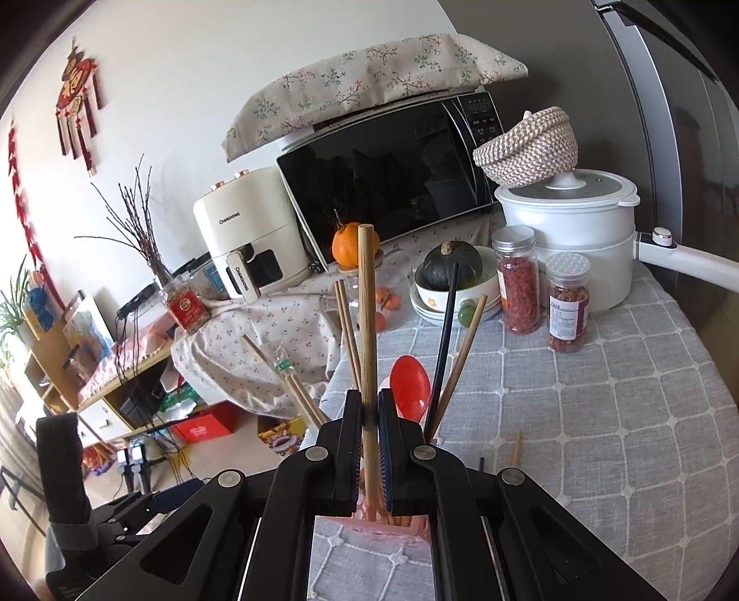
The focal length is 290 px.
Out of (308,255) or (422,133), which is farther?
(308,255)

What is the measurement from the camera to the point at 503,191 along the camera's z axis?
36.2 centimetres

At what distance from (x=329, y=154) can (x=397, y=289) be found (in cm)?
29.0

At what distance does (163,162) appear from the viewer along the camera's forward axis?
0.618 metres

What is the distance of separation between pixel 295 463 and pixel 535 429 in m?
0.277

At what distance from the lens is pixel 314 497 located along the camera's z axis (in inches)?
2.54

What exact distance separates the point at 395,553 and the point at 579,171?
59.4 centimetres

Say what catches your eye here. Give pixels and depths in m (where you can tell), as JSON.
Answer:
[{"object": "holder", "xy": [368, 527], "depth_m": 0.160}, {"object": "white cooker", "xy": [568, 245], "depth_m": 0.283}, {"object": "wooden chopstick", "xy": [367, 324]}]

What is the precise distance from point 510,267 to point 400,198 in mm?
277

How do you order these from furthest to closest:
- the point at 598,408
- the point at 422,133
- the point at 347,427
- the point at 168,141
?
the point at 168,141 → the point at 422,133 → the point at 598,408 → the point at 347,427

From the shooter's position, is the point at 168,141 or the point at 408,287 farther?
the point at 168,141

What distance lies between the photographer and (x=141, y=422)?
75.4cm

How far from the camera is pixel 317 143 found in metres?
0.426

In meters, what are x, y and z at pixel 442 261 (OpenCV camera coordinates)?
(0.109, -0.098, 0.421)

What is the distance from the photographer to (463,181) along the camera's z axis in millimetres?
497

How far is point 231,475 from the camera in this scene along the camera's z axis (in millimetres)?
64

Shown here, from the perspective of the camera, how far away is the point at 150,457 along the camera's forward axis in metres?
0.831

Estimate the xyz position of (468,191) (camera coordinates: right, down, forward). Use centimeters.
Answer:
(19.6, -27.2, 50.8)
